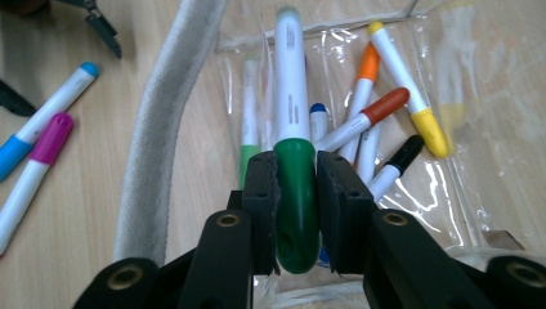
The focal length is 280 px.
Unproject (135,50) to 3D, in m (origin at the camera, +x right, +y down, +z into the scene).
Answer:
(-0.135, -0.102, 0.275)

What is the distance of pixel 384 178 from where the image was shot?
230 mm

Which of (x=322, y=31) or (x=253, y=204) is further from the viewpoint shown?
(x=322, y=31)

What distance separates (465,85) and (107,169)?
1.140ft

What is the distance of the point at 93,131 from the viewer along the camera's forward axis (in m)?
0.26

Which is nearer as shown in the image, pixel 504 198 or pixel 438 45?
pixel 504 198

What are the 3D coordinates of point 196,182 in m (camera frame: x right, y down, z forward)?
(-0.068, 0.025, 0.250)

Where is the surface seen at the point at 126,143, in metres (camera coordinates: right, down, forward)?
(-0.134, -0.010, 0.257)

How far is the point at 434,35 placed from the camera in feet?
0.92

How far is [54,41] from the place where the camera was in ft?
0.90

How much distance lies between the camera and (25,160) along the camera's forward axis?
0.822 ft

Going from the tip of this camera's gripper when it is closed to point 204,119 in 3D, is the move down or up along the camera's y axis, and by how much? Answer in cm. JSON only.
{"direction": "up", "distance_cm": 4.0}

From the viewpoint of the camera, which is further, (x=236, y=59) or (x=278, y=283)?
(x=236, y=59)

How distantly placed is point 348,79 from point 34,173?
0.29m

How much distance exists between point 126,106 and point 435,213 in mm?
300

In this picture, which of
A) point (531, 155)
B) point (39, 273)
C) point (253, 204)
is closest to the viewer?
point (253, 204)

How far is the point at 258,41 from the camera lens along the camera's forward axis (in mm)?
272

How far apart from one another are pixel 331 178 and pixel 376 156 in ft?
0.62

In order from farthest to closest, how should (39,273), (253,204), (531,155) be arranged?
(531,155) → (39,273) → (253,204)

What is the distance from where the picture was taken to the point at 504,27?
285mm

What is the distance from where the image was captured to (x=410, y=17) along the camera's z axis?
11.22 inches

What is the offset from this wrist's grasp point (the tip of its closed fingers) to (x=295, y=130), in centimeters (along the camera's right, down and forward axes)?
(0.1, -1.7, 0.9)

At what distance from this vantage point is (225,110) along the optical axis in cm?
26.4

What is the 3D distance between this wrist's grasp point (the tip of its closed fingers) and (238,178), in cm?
14.5

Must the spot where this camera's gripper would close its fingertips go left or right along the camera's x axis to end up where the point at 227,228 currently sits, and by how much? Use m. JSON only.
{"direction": "left", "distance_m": 0.020}

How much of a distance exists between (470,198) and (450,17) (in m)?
0.18

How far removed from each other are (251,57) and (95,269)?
9.10 inches
